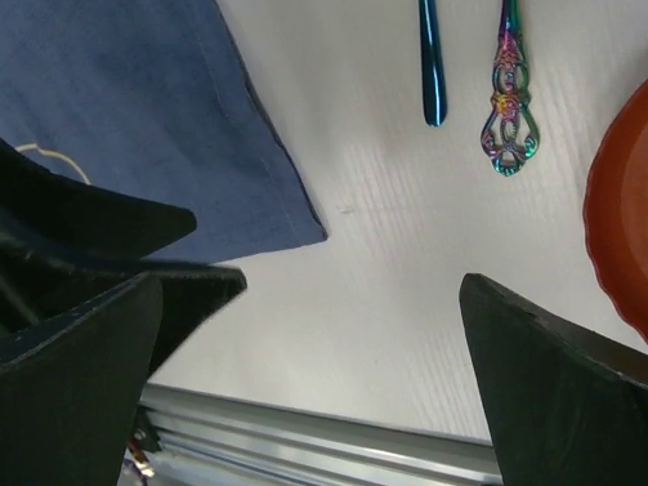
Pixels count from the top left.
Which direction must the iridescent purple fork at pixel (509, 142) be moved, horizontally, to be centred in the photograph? left
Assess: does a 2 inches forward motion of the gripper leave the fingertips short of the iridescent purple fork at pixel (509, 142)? yes
